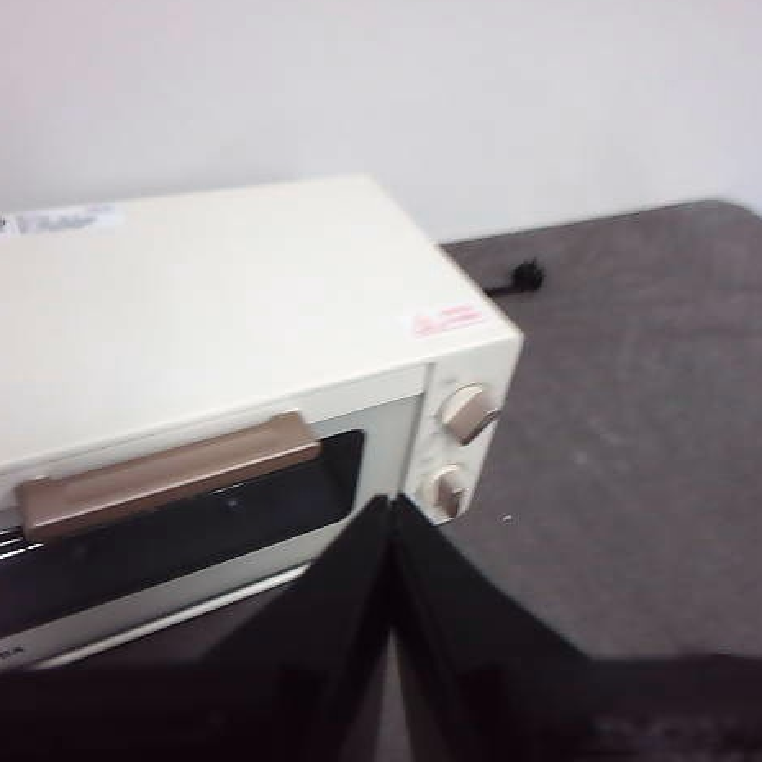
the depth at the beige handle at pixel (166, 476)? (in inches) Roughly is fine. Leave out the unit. 13
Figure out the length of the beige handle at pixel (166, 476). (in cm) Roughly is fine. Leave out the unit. 13
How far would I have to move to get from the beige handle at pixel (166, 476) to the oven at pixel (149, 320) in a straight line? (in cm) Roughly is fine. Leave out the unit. 10
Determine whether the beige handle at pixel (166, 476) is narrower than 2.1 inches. Yes.
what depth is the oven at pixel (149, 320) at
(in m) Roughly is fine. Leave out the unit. 0.40
